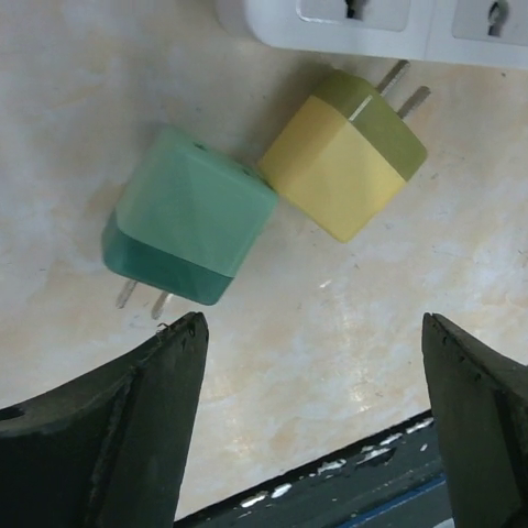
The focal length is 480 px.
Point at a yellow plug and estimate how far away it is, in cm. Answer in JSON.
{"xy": [342, 158], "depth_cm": 15.2}
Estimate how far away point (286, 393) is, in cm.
23.2
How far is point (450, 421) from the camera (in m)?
0.119
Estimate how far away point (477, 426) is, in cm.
10.0
